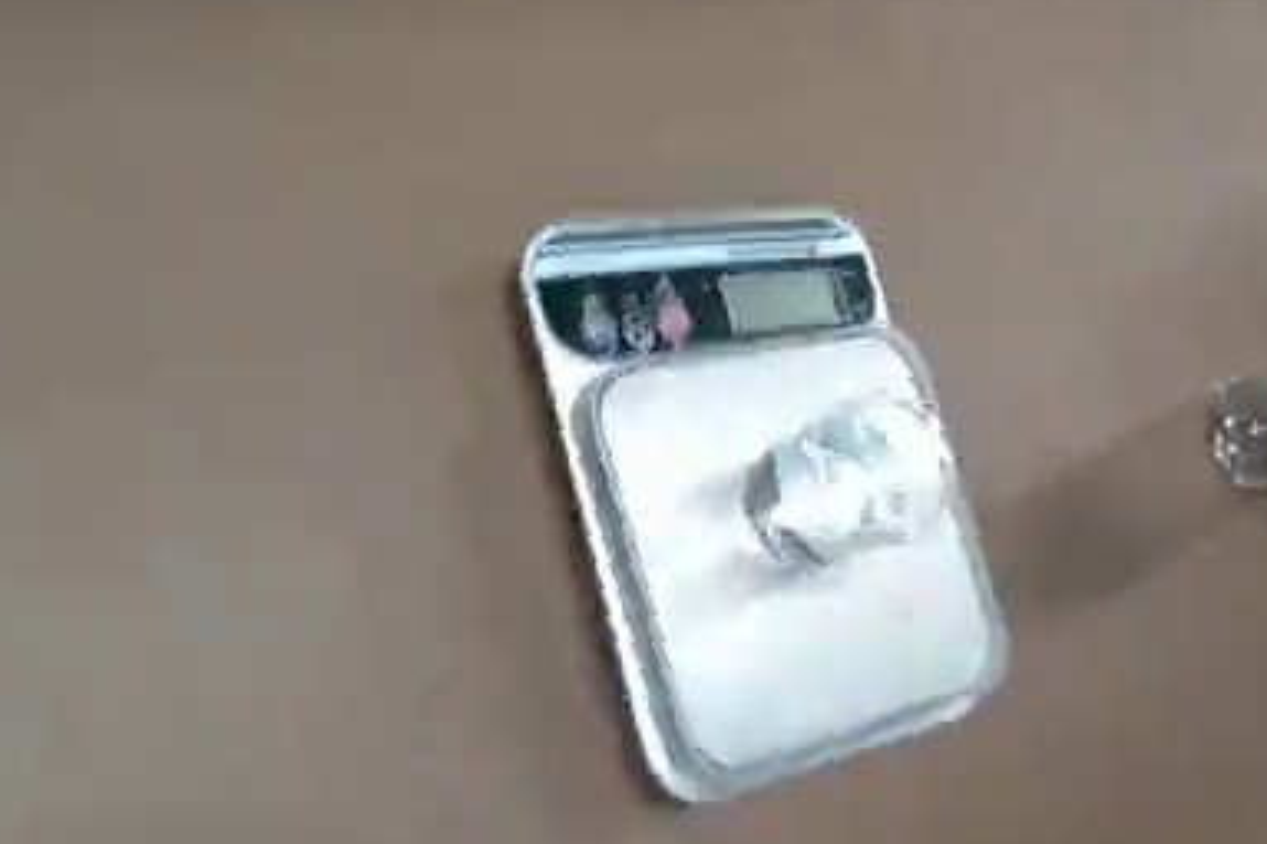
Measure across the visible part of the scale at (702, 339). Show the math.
Real size ~ 20.4 cm
Opposite edges: (699, 215), (839, 757)
Size in the image = sqrt((839 - 699)**2 + (757 - 215)**2) = 560 px
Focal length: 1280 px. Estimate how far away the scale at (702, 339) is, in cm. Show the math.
Depth = focal length * real size / size in the image = 1280 * 20.4 / 560 = 46.6 cm
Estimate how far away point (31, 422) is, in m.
0.363
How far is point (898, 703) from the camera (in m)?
0.465
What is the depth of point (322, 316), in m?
0.412
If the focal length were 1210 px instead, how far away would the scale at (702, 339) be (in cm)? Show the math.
Depth = focal length * real size / size in the image = 1210 * 20.4 / 560 = 44.1 cm
